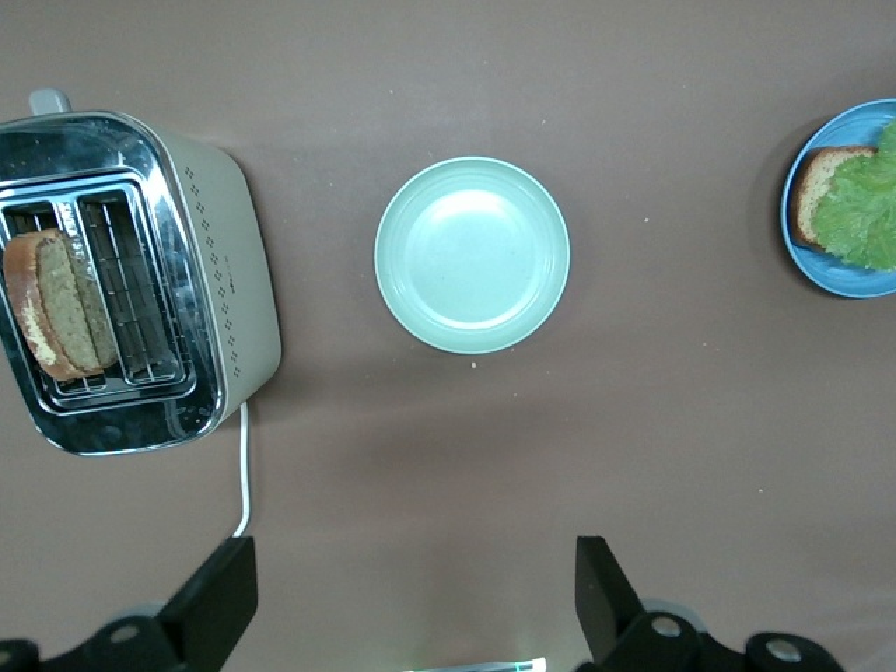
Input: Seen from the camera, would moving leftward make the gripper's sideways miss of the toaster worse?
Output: no
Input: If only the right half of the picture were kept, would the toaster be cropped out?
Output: yes
